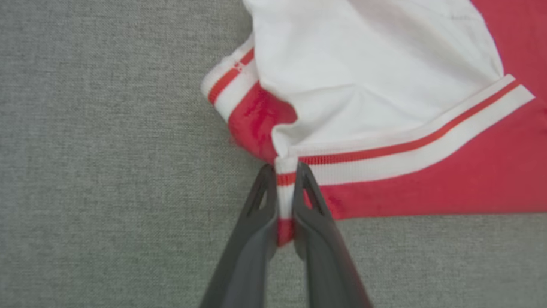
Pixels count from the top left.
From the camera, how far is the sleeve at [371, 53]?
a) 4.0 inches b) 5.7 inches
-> b)
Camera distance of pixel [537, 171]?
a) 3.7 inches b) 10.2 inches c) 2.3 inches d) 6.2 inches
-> d)
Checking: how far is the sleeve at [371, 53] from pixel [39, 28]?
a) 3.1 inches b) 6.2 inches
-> b)
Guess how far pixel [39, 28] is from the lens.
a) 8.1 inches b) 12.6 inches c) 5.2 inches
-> c)
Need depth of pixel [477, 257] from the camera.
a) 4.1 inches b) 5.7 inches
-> b)
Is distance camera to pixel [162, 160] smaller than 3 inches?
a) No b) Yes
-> a)
